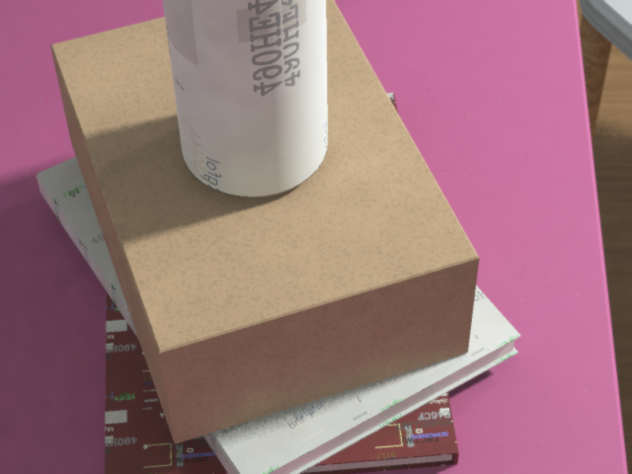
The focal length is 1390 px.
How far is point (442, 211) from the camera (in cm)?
61.0
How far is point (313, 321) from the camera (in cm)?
58.6
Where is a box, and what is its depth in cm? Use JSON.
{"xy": [272, 263], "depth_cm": 59.3}
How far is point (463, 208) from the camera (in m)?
0.739
